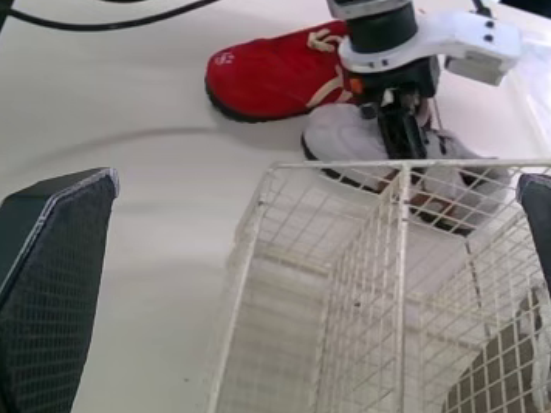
### Estimate the camera's range to the spot at (154,132).
Approx. 16.7 inches

### Where along the depth axis is the spot at (87,328), counting from the camera?
Approx. 3.5 inches

### I want to know how far the spot at (339,47) is from the camera.
Approx. 16.0 inches

### From the camera's point of view, is the spot at (110,191) or the spot at (45,353) farther away?
The spot at (110,191)

